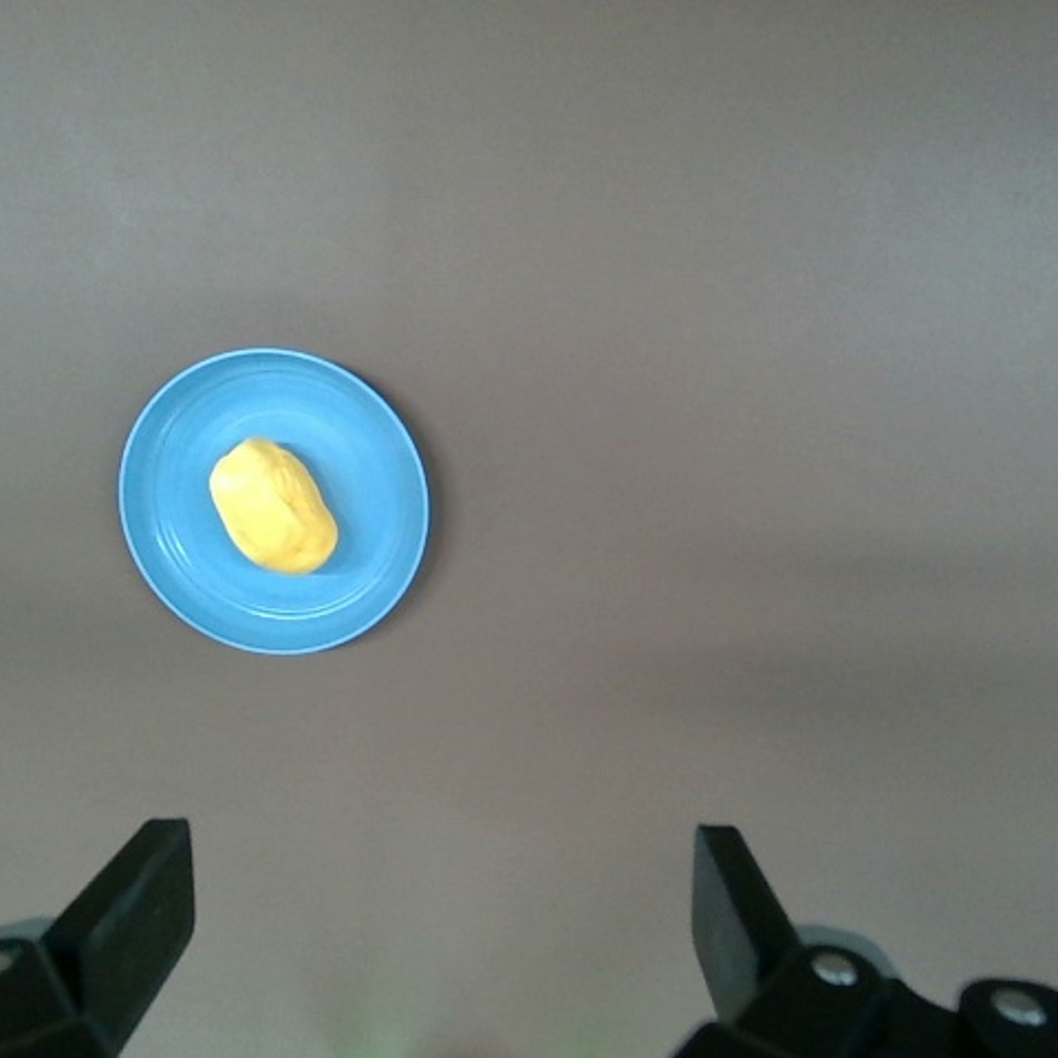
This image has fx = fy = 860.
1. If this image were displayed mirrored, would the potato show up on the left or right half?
right
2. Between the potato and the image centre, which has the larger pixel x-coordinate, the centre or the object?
the centre
